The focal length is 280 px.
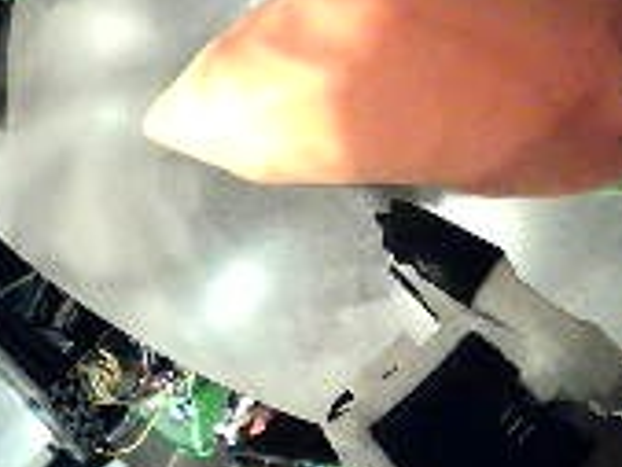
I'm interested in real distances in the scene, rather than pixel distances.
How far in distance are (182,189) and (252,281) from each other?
5.4cm

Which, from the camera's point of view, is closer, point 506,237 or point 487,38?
point 487,38

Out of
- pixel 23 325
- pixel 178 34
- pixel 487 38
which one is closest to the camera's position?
pixel 487 38

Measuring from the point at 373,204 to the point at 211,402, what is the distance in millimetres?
1108

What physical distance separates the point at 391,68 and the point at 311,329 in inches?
4.67

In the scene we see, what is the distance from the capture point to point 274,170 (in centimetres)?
6.5

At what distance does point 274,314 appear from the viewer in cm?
13.4

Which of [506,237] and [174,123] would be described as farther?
[506,237]

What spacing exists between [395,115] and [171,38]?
0.334ft

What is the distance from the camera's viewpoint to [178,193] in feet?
0.38

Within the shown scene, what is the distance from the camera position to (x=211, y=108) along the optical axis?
5.8 cm

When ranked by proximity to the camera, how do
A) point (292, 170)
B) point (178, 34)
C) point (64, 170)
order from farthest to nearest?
point (64, 170), point (178, 34), point (292, 170)

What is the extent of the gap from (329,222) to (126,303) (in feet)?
0.47

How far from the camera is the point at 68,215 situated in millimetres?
135

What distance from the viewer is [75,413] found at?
0.654ft

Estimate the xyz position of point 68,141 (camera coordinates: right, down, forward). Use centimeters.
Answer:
(-13.6, -5.2, 11.5)

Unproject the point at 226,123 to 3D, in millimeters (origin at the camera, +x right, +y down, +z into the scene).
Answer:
(-19, -25, 58)

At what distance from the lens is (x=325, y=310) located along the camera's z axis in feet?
0.42

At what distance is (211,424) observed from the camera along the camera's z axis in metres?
0.90

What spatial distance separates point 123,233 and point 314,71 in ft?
0.45

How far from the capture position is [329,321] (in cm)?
13.0

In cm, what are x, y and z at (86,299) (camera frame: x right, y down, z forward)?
(-16.7, 5.4, 16.5)

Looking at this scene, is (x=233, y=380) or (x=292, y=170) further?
(x=233, y=380)
